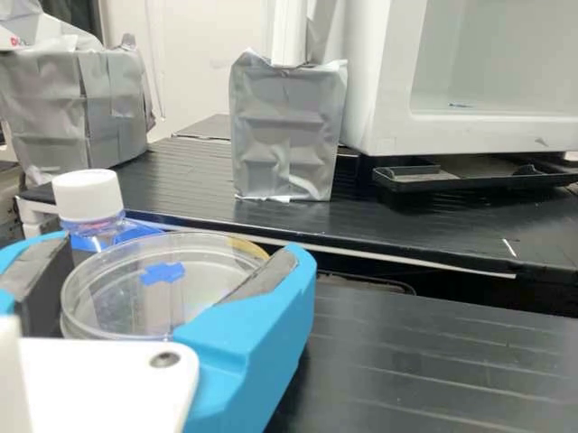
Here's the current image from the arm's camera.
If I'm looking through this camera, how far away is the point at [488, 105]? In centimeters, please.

47.2 centimeters

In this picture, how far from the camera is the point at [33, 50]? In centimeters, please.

35.1 centimeters

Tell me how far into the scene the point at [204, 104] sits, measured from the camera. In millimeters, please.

1169 millimeters

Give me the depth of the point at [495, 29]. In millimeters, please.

563 millimeters

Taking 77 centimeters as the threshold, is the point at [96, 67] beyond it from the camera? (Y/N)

N

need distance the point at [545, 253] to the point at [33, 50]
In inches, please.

17.5 inches

